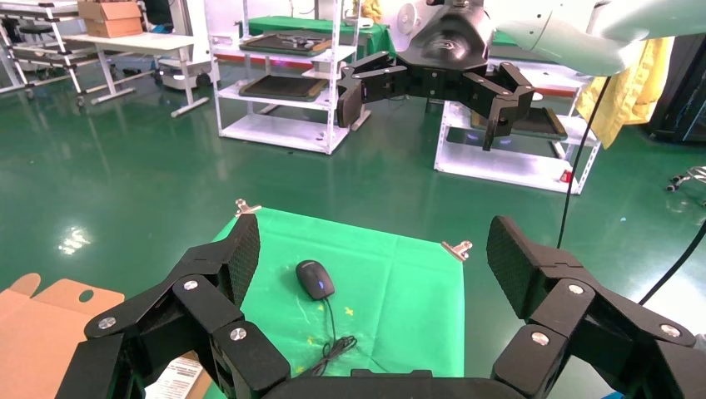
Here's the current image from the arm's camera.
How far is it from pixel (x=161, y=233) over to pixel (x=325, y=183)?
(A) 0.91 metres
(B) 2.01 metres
A
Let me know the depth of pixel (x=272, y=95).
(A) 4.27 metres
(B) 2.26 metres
B
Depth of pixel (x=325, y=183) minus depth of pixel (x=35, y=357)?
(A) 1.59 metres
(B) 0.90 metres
A
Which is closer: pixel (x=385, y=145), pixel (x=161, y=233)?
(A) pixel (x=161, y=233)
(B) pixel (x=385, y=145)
A
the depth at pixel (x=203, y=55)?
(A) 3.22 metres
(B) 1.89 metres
A
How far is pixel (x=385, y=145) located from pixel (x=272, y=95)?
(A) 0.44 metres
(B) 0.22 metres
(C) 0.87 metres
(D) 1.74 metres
C
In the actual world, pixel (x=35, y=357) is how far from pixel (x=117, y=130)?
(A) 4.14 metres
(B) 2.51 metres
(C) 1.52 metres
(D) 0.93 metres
B
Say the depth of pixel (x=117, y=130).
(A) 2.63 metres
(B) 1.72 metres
A
